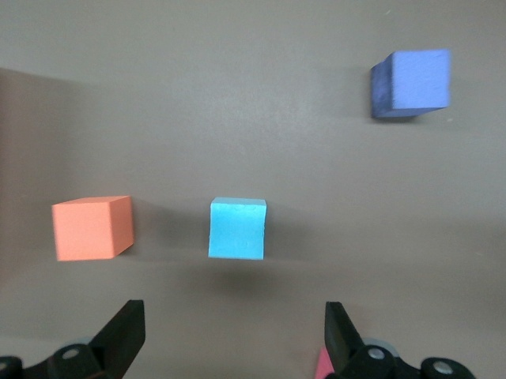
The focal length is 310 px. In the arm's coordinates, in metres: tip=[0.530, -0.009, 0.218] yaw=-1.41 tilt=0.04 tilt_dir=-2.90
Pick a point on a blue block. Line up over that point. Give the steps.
Blue block: pixel (238, 229)
Where the gripper would land: (245, 230)
Error right in the image ≈ -0.008 m
Error up in the image ≈ 0.001 m
Image right, in the arm's axes = (cos(yaw), sin(yaw)) = (cos(-1.41), sin(-1.41)) = (0.160, -0.987)
Image up, in the arm's axes = (-sin(yaw), cos(yaw)) = (0.987, 0.160)
Move = error right × image right + error up × image up = -0.008 × (0.160, -0.987) + 0.001 × (0.987, 0.160) = (0.000, 0.008) m
Goal = tip + move = (0.530, -0.009) + (0.000, 0.008) = (0.530, -0.001) m
Distance to move = √(0.000² + 0.008²) = 0.008 m
Lined up before the move (within 0.02 m)? 0.008 < 0.02, so yes
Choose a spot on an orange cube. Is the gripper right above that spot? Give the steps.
Orange cube: pixel (91, 227)
Where the gripper would land: (245, 230)
Error right in the image ≈ -0.166 m
Error up in the image ≈ 0.007 m
Image right, in the arm's axes = (cos(yaw), sin(yaw)) = (cos(-1.41), sin(-1.41)) = (0.160, -0.987)
Image up, in the arm's axes = (-sin(yaw), cos(yaw)) = (0.987, 0.160)
Move = error right × image right + error up × image up = -0.166 × (0.160, -0.987) + 0.007 × (0.987, 0.160) = (-0.020, 0.165) m
Goal = tip + move = (0.530, -0.009) + (-0.020, 0.165) = (0.510, 0.156) m
Distance to move = √((-0.020)² + 0.165²) = 0.166 m
Lined up (within 0.02 m)? 0.166 ≥ 0.02, so no
